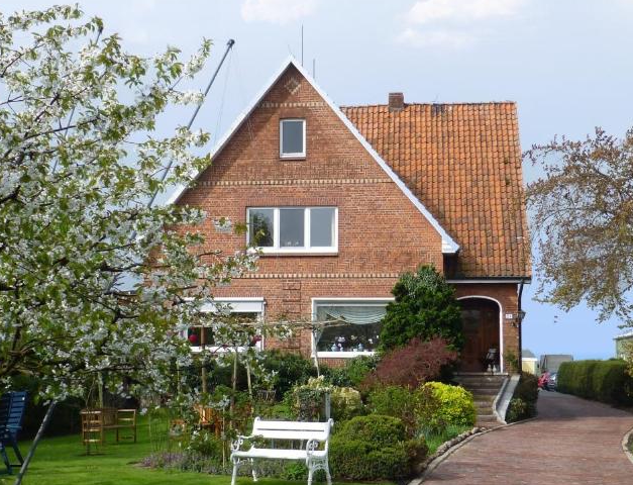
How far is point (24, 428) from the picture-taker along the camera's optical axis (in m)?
24.4

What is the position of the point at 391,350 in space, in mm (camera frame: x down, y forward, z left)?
(3017, 29912, -2098)

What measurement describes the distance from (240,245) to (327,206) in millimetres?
2942

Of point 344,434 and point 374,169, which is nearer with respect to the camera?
point 344,434

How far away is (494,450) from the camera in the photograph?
71.4 ft

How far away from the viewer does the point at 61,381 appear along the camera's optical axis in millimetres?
11133

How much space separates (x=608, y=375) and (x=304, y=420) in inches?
925

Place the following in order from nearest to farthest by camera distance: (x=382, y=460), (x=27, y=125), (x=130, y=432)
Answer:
(x=27, y=125) < (x=382, y=460) < (x=130, y=432)

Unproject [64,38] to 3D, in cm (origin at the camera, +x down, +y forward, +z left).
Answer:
(-211, 1105, 261)

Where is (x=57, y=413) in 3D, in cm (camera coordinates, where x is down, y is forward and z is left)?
(415, 2603, 630)

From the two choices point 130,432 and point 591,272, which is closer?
point 130,432

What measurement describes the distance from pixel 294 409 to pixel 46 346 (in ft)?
32.6

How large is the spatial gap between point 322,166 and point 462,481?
55.6 ft

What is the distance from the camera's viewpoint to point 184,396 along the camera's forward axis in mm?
11678

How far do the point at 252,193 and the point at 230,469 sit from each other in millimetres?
16585

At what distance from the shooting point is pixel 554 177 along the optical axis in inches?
1410

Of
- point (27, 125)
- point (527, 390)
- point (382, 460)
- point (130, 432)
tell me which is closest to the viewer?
point (27, 125)

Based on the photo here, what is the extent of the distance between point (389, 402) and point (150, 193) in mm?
11951

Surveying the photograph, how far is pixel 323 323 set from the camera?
2232cm

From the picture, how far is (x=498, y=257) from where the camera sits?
33230 mm

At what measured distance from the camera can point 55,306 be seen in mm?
10136

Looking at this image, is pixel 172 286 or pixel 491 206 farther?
pixel 491 206

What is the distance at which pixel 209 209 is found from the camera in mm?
33457
